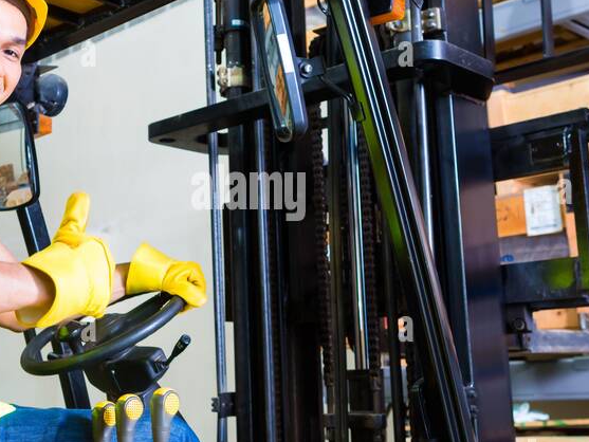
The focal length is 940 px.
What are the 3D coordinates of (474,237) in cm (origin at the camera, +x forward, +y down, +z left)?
(309, 5, -58)

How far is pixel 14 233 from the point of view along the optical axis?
27.0ft

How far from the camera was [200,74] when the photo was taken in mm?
6809

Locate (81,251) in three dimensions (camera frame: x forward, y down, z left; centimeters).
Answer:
(183, 6, 42)

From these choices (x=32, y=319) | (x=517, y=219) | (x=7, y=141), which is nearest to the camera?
(x=32, y=319)

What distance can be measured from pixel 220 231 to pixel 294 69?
169cm

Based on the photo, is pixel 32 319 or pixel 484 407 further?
pixel 484 407

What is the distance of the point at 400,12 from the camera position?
2141mm

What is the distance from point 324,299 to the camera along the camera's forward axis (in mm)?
3095

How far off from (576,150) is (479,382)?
883 mm

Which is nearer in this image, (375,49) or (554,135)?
(375,49)

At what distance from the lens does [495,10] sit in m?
4.35

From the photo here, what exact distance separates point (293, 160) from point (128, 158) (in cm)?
398

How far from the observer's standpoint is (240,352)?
3291 millimetres

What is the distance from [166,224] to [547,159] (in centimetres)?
388

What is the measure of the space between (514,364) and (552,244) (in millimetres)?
715

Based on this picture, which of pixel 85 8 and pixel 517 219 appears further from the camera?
pixel 517 219

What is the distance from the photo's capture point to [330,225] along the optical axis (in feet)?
10.2

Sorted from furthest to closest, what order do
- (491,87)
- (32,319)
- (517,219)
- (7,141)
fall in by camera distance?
(517,219), (491,87), (7,141), (32,319)

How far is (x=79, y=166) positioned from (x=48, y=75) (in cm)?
490

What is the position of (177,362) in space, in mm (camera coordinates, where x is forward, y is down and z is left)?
(6528, 991, 826)

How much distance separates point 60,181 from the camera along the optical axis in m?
7.82

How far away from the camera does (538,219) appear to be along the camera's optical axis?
3875 millimetres
